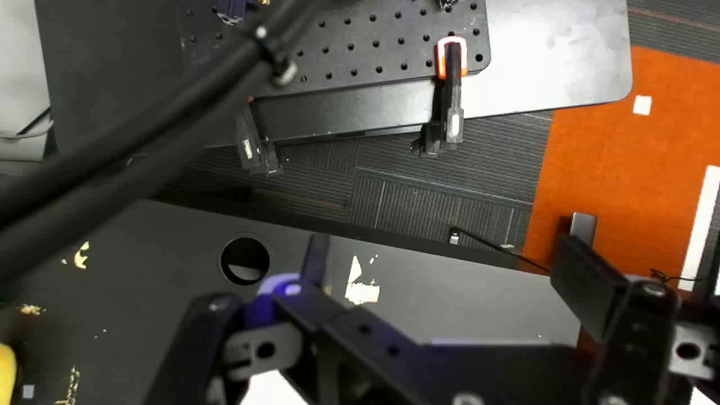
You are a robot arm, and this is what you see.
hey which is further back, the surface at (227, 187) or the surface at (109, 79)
The surface at (227, 187).
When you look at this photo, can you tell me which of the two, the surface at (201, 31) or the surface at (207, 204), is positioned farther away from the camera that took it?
The surface at (207, 204).
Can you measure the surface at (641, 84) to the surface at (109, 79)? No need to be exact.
164 cm.
